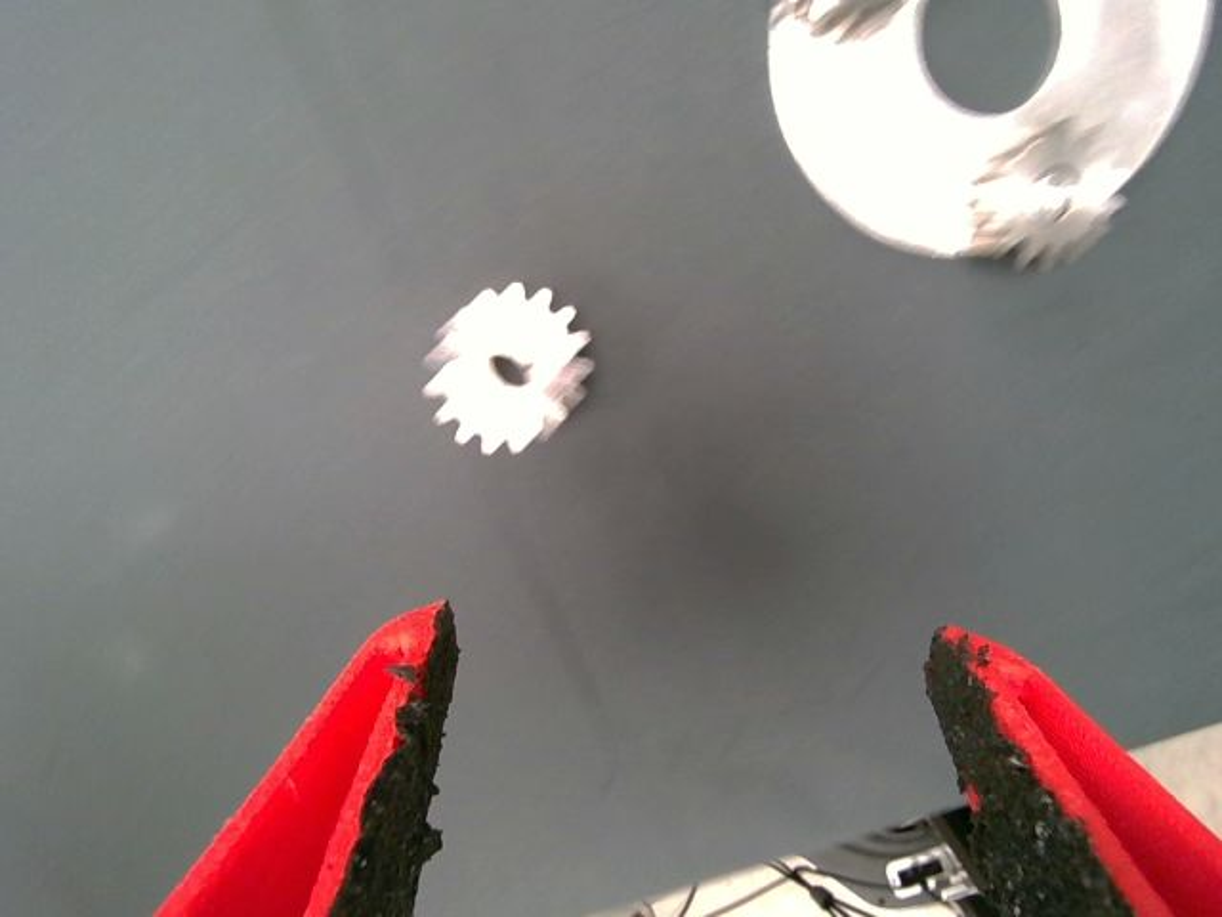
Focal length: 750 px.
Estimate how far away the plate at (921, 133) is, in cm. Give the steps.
Real span ~ 13.1 cm
Endpoints: (781, 133), (1165, 133)
Apparent span = 1165 - 781 = 384 px
Distance = focal length * real span / apparent span = 750 * 13.1 / 384 = 25.6 cm
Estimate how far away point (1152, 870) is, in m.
0.065
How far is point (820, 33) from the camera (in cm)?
24.9
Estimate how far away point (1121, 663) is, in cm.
31.7
